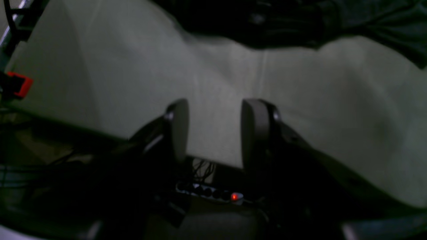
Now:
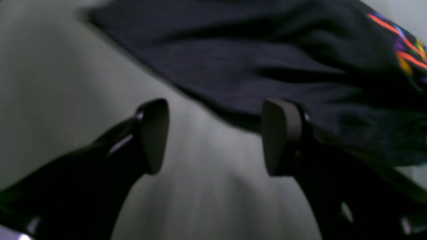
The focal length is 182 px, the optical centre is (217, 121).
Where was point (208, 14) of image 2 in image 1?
out of view
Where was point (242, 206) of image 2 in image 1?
[313, 68]
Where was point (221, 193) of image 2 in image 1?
[297, 60]
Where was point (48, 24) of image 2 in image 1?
out of view
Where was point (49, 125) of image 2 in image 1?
[172, 23]
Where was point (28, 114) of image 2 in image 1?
[157, 17]
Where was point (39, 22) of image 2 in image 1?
out of view
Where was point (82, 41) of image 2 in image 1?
out of view
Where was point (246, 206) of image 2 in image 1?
[316, 68]
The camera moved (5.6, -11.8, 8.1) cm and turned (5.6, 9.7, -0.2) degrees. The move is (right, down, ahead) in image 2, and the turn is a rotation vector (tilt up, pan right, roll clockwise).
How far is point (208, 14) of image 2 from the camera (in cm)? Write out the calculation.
Same point in image 1: out of view, so can't triangulate
Depth ≈ 23.4 cm
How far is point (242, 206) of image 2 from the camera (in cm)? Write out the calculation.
Same point in image 1: (313, 68)
Lens distortion: small
Corrected for the turn = (313, 68) rotated by (-5.6, -9.7, 0.2) degrees = (275, 90)
Parallax in y = 90 − 206 = -116 px
Pixels from centre = 90 − 121 = -31 px
Depth = (focal length × move down − pixels from centre × move ahead) ÷ parallax = (182 × (-11.8) − (-31) × 8.1) ÷ (-116) = (-2147.6 − (-251.1)) ÷ (-116) = -1896.5 ÷ (-116) = 16.3 cm
